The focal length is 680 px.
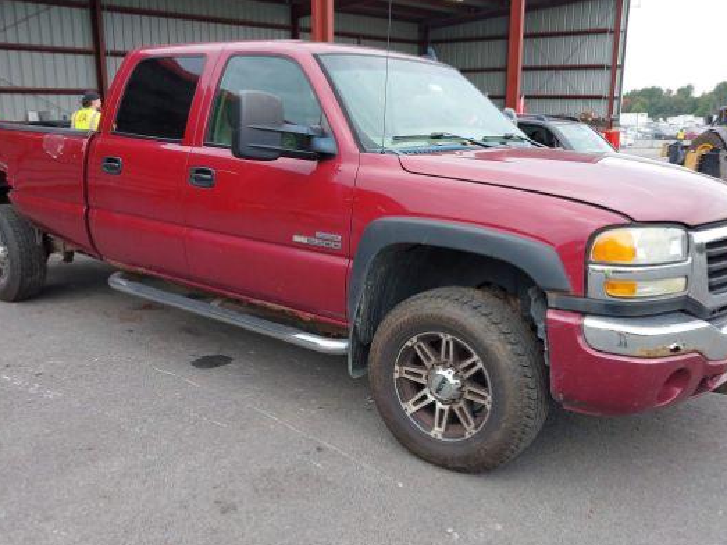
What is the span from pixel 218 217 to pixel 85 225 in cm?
148

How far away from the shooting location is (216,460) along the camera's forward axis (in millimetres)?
3143

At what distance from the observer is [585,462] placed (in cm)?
319

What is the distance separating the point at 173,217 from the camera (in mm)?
4083

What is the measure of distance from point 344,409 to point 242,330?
1527 mm

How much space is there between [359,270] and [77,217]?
2.60 metres

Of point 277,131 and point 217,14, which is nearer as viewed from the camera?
point 277,131

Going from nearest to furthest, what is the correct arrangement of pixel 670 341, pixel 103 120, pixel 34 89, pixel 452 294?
1. pixel 670 341
2. pixel 452 294
3. pixel 103 120
4. pixel 34 89

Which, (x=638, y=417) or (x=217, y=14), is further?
(x=217, y=14)

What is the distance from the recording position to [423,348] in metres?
3.08

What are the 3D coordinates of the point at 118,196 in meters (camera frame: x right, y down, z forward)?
(-1.59, -0.49, 4.41)

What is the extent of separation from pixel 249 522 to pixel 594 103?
2294 centimetres

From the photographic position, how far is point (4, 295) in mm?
5588

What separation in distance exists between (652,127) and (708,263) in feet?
161

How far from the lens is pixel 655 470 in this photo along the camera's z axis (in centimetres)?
312

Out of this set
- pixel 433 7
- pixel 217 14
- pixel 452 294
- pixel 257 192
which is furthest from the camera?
pixel 433 7

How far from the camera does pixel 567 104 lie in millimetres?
23875

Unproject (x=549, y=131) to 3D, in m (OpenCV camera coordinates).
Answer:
(2.34, -1.77, 8.49)

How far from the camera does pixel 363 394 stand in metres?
3.93

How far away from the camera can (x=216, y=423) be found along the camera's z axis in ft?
11.5

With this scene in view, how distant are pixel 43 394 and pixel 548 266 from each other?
289 centimetres

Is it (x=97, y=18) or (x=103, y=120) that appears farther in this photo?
(x=97, y=18)

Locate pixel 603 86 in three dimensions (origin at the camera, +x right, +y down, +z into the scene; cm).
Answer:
(796, -614, 2236)
